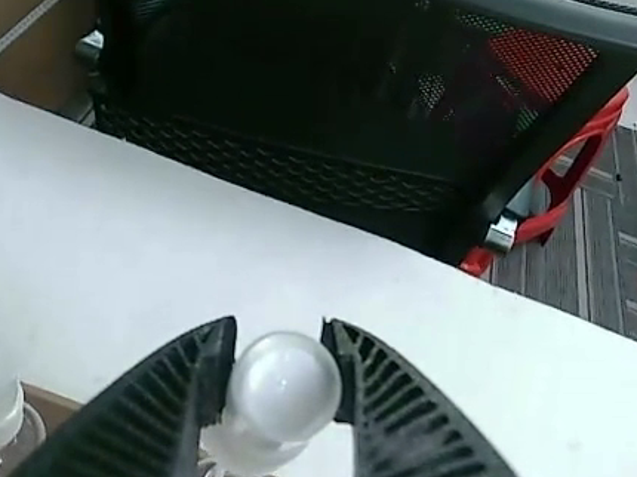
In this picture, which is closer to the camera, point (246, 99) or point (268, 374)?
point (268, 374)

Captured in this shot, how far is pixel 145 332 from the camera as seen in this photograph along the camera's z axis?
1.333ft

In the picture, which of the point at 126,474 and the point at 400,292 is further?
the point at 400,292

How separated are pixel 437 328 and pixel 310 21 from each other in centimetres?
25.9

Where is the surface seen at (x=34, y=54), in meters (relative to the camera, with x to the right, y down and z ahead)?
(-0.645, -0.420, 1.502)

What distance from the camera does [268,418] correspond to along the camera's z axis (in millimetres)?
123

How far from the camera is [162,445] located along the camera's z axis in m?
0.095

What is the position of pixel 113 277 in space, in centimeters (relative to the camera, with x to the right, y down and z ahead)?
(-13.1, 2.5, 42.5)

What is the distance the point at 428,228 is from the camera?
29.01 inches

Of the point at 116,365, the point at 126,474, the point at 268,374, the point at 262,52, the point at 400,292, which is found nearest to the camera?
the point at 126,474

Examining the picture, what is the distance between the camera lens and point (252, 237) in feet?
1.565

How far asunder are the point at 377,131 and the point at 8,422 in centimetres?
46.2

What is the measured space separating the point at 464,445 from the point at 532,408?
0.378 meters

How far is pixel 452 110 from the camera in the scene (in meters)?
0.592

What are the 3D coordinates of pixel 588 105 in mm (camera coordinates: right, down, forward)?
(219, -108, 549)

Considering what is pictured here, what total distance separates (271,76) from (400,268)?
22.4 cm

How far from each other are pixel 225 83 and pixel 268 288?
248 mm

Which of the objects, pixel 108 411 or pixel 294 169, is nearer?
pixel 108 411

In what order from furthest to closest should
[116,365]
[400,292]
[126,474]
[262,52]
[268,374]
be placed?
[262,52]
[400,292]
[116,365]
[268,374]
[126,474]

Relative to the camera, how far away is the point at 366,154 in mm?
659

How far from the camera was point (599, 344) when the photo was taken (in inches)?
19.52

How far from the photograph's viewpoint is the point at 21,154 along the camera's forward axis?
1.537 ft

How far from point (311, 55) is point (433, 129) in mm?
134
